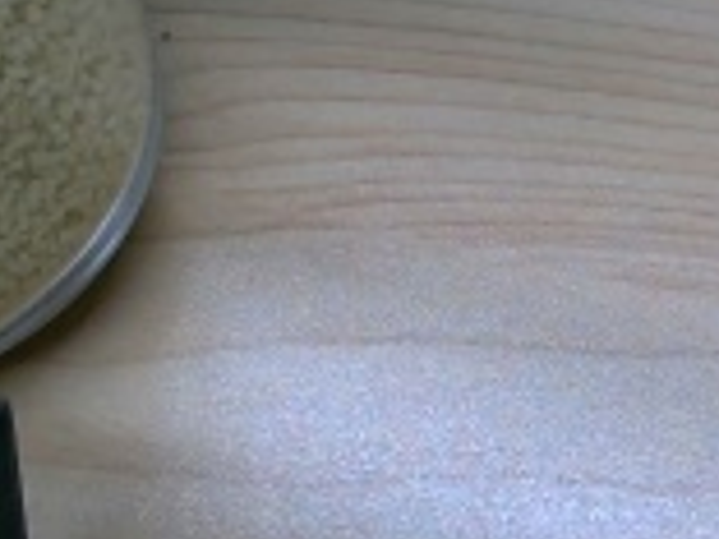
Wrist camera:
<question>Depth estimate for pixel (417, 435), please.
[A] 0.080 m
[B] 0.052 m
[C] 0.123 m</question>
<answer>A</answer>
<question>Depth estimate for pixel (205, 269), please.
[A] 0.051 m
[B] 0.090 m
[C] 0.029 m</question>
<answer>B</answer>
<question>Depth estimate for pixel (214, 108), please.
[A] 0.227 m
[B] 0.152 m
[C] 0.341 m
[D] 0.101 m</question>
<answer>D</answer>
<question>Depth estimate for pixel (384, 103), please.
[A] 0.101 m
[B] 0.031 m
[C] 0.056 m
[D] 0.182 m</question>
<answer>A</answer>
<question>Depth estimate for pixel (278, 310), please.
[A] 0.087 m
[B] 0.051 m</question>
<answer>A</answer>
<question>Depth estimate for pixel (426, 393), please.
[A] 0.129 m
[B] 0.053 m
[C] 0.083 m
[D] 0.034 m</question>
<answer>C</answer>
